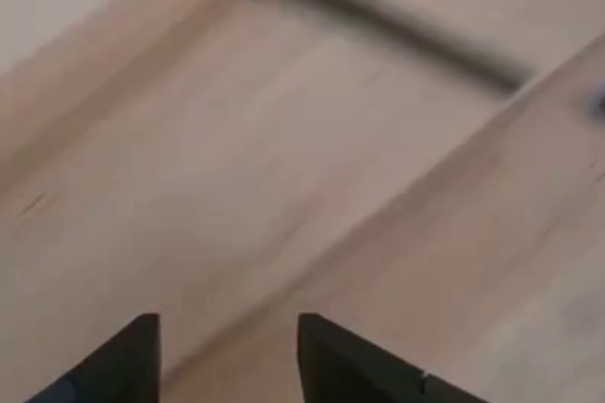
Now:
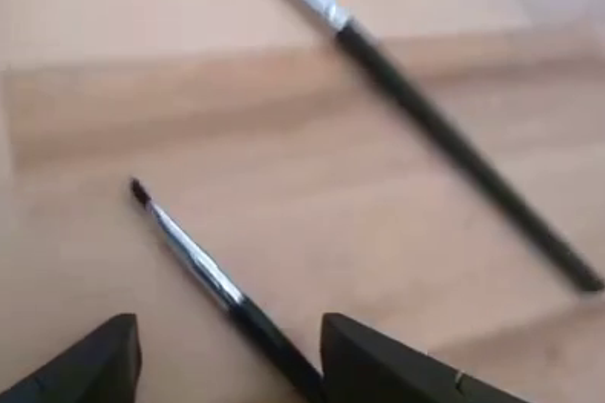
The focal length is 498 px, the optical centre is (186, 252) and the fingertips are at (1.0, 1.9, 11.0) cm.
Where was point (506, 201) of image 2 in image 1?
[408, 35]
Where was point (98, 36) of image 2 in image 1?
out of view
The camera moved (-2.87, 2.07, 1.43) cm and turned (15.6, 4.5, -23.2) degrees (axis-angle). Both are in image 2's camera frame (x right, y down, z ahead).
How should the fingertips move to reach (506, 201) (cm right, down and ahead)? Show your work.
In image 1: (408, 35)
Lens distortion: small
Without the rotation = (408, 35) rotated by (-15.6, -4.5, 23.2) degrees = (389, 270)
Disparity in x = 389 - 506 = -117 px
Pixels from centre = 389 - 186 = 203 px
Depth = (focal length * move right - pixels from centre * move ahead) / disparity = (498 * (-2.87) - 203 * 1.43) / (-117) = (-1429.26 - 290.29) / (-117) = -1719.55 / (-117) = 14.7 cm
Right of the camera: about 9.6 cm
Down from the camera: about -1.5 cm
Offset = (right, down, depth) - fingertips = (9.6, -1.5, 14.7) - (1.0, 1.9, 11.0) = (8.6, -3.4, 3.7) cm
Is that point where the fingertips would close? no
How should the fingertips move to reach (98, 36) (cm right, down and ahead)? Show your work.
In image 1: out of view, so can't triangulate
Estimated depth: about 13.3 cm
Right of the camera = (x - centre x) * depth / focal length = (98 - 186) * 13.3 / 498 = -2.4 cm
Down from the camera = (y - centre y) * depth / focal length = (36 - 252) * 13.3 / 498 = -5.8 cm
Offset = (right, down, depth) - fingertips = (-2.4, -5.8, 13.3) - (1.0, 1.9, 11.0) = (-3.4, -7.7, 2.3) cm
Is that point where the fingertips would close? no
